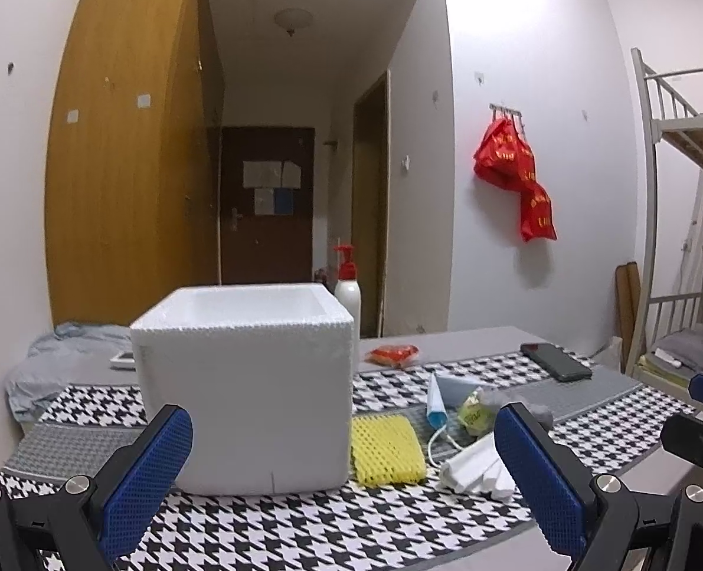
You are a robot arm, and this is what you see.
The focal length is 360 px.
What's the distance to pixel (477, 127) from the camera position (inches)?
~59.6 inches
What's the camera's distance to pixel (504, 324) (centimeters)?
~173.1 centimeters
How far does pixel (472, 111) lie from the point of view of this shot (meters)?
~1.496 meters
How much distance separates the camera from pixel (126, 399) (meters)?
~0.425 meters
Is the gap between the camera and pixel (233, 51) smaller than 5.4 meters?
Yes
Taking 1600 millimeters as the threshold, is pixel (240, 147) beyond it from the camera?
Yes
